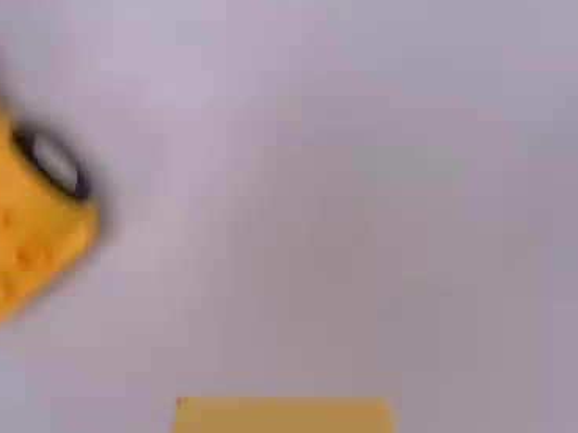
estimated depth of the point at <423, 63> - 186 mm
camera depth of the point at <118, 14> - 183 mm
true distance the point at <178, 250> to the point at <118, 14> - 71 mm
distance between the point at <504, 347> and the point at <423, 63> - 93 mm
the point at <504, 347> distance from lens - 198 mm
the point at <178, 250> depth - 192 mm
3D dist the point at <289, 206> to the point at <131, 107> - 56 mm
